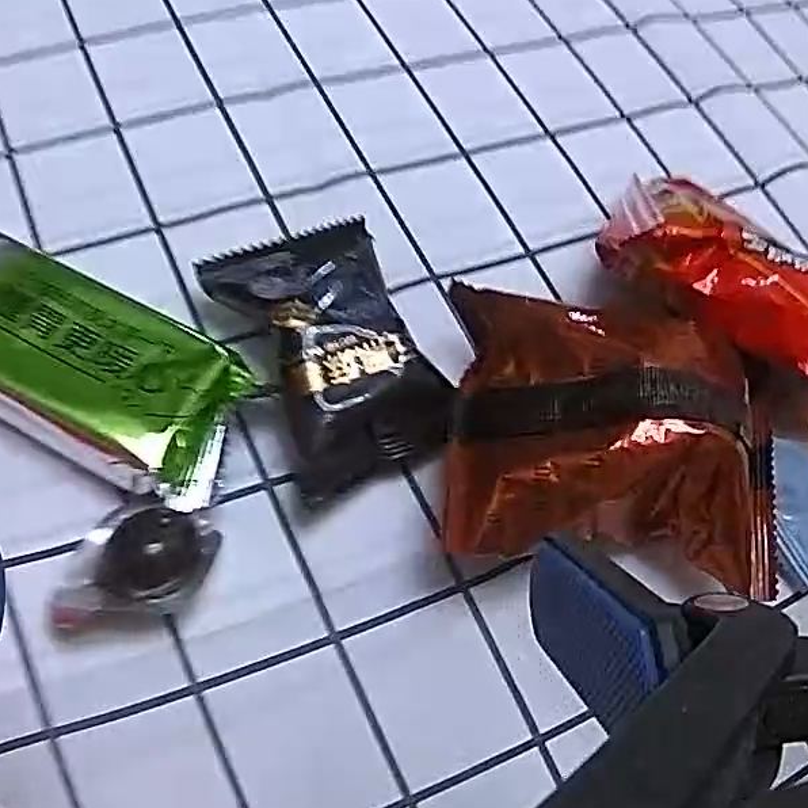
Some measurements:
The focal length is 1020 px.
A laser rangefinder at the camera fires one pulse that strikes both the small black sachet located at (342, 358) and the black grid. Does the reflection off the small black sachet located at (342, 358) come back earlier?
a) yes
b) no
a)

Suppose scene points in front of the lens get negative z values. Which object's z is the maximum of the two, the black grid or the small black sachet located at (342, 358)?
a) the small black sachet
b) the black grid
a)

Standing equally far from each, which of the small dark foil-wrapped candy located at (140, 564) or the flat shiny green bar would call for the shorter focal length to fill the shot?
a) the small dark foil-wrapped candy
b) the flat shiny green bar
b)

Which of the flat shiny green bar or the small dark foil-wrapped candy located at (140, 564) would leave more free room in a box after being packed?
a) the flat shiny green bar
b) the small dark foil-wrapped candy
b)

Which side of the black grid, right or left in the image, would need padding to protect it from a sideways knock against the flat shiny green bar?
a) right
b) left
b)

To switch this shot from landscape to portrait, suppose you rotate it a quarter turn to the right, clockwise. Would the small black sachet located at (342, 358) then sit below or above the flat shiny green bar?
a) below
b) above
a)

